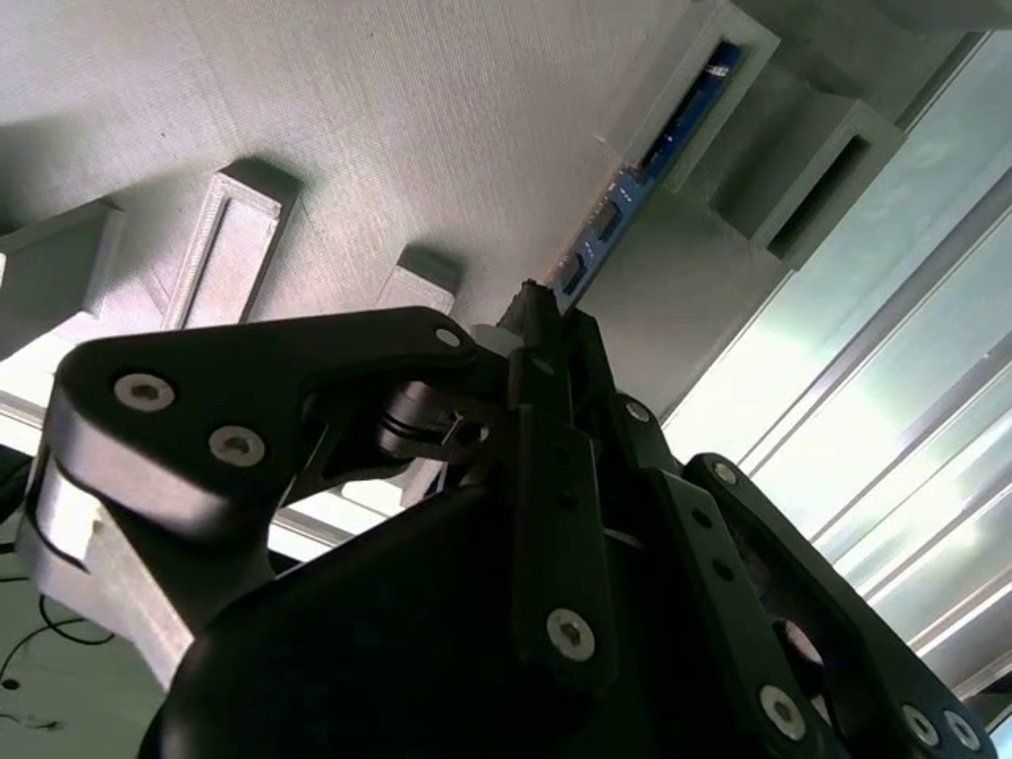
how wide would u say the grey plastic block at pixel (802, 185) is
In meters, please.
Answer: Roughly 0.022 m.
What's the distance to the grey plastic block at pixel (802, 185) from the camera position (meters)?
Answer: Roughly 0.136 m.
